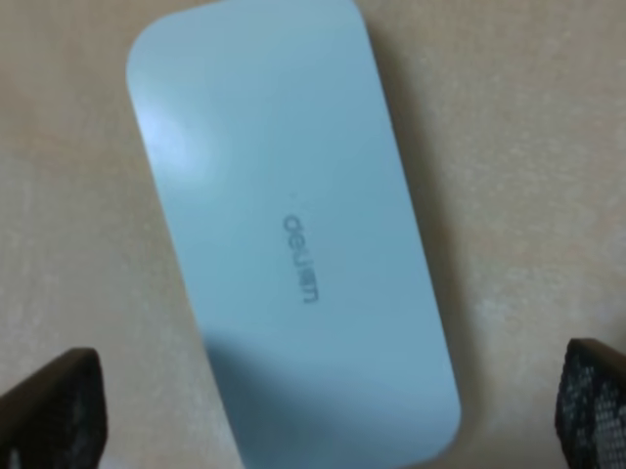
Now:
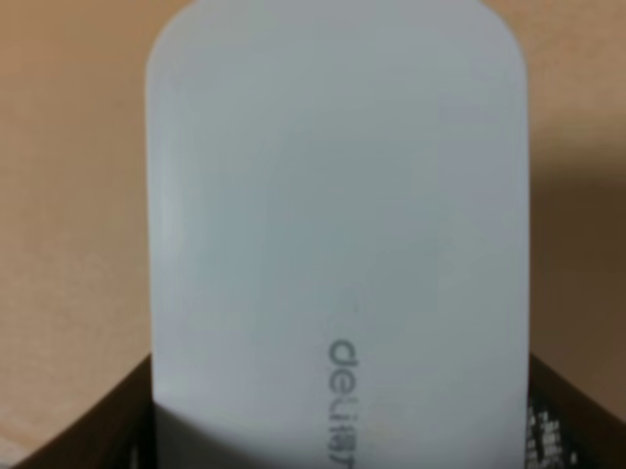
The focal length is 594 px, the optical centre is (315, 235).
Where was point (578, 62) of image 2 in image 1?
[94, 236]
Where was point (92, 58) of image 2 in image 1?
out of view
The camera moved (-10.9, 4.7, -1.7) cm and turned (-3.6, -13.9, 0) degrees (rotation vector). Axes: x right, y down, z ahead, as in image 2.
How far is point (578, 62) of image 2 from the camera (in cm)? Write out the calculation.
In image 1: (94, 236)
Lens distortion: small
Without the rotation = (94, 236) rotated by (3.6, 13.9, 0) degrees = (247, 199)
Disparity in x = 247 − 578 = -331 px
Pixels from centre = 247 − 315 = -68 px
Depth = (focal length × move right − pixels from centre × move ahead) / disparity = (594 × (-10.9) − (-68) × (-1.7)) / (-331) = (-6474.6 − 115.6) / (-331) = -6590.2 / (-331) = 19.9 cm
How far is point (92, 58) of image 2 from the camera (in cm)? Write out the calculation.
In image 1: out of view, so can't triangulate
Estimated depth ≈ 23.5 cm
